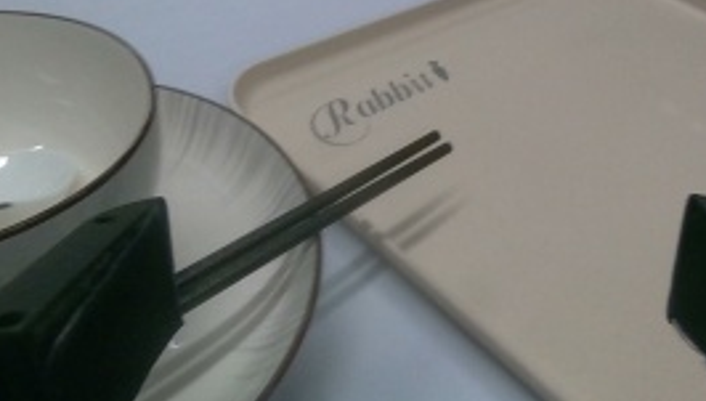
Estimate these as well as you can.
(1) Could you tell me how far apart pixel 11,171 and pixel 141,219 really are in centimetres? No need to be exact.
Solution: ~14 cm
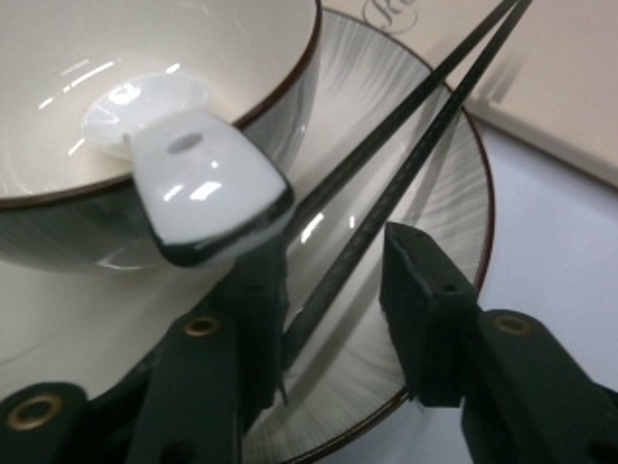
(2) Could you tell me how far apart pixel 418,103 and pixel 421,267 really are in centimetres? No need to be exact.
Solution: ~9 cm
